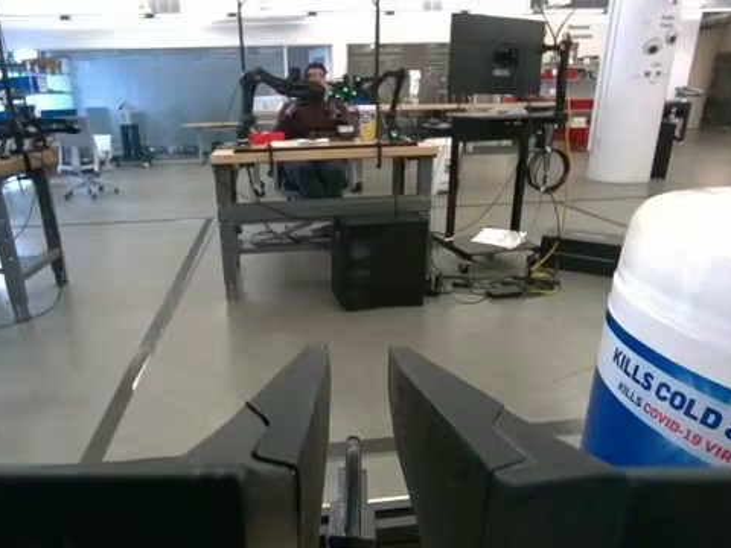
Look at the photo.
Operator: Relative to my fingertips, how far to the side is the white canister located at x=704, y=358? [mm] Just the number. Positive means right.
Robot: 88
